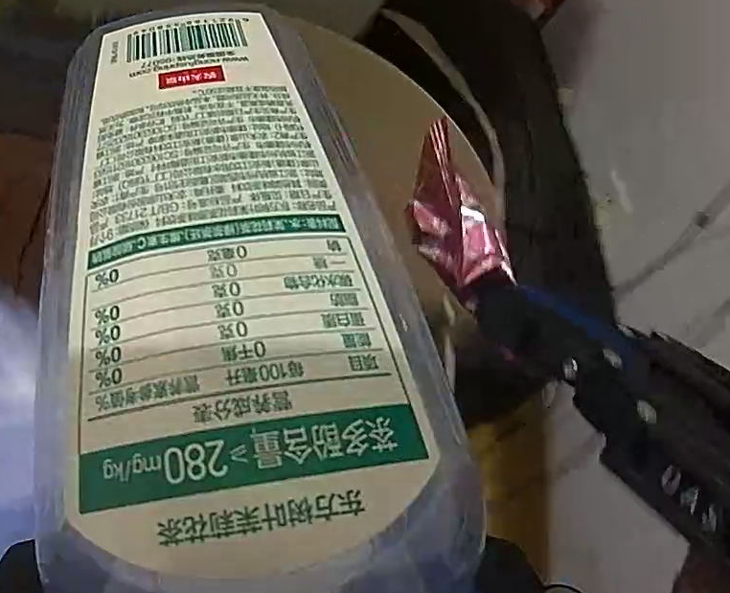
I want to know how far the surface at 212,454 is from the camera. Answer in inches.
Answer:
2.8in.
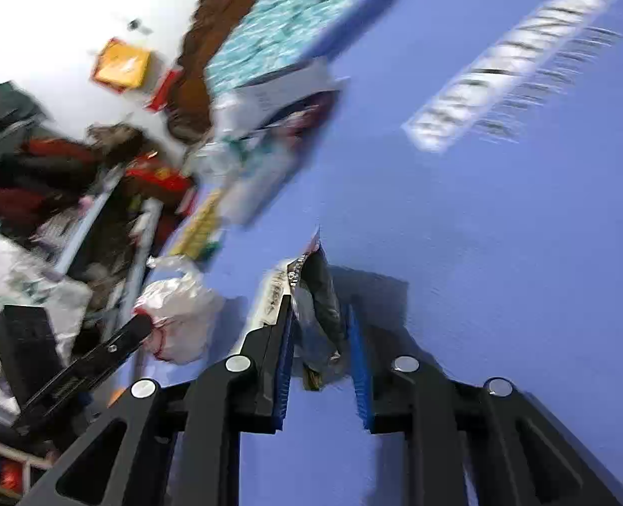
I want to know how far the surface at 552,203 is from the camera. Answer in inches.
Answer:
3.1in.
